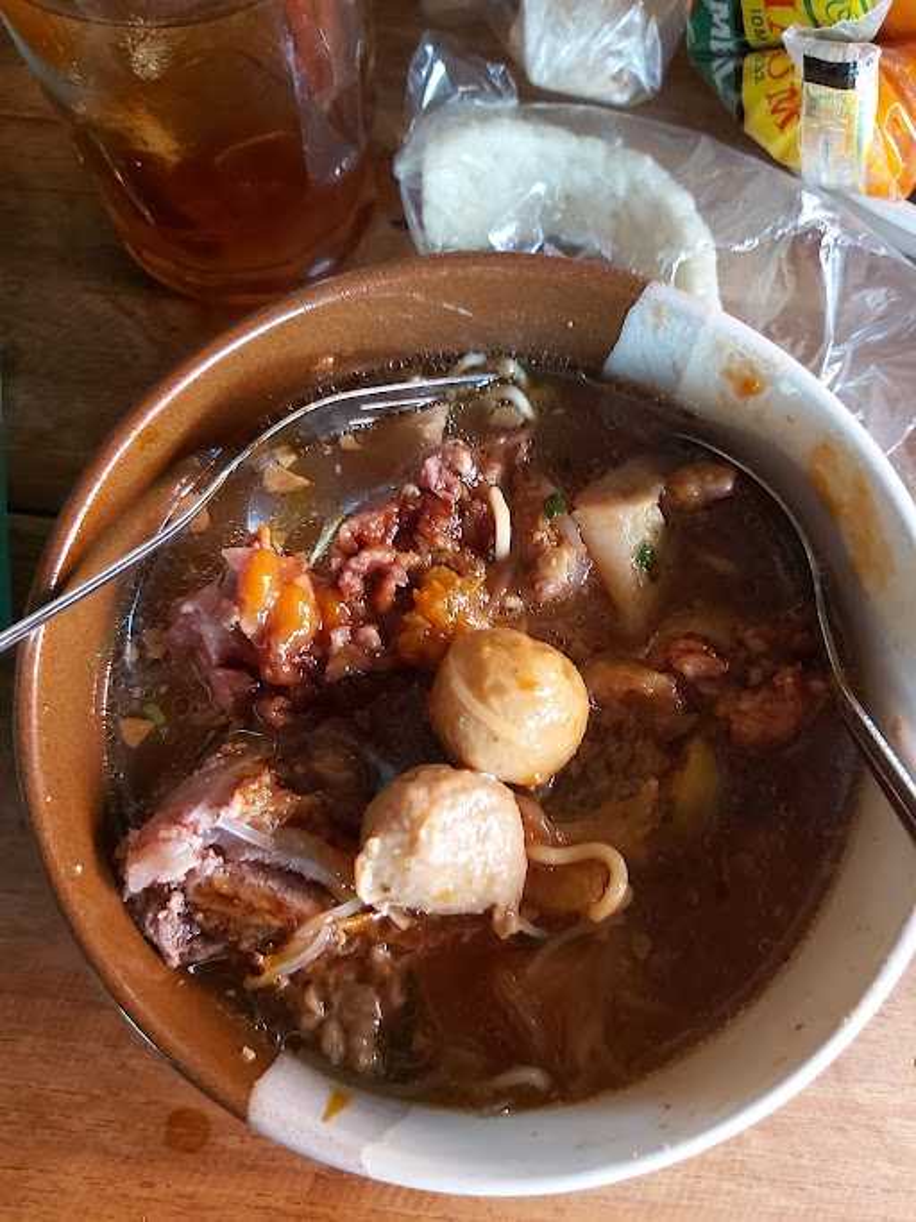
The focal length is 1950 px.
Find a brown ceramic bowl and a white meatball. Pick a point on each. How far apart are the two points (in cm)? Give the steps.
Brown ceramic bowl: at (131, 507), depth ≈ 39.4 cm
White meatball: at (442, 845), depth ≈ 36.7 cm
Offset across the image ≈ 9.1 cm
Depth offset = 39.4 - 36.7 = 2.7 cm
Straight-line distance = sqrt(offset across the image^2 + depth offset^2) = sqrt(9.1^2 + 2.7^2) = 9.5 cm
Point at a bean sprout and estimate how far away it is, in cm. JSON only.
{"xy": [305, 945], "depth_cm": 38.5}
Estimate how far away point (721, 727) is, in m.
0.40
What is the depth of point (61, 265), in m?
0.45
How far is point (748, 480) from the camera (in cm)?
41.3
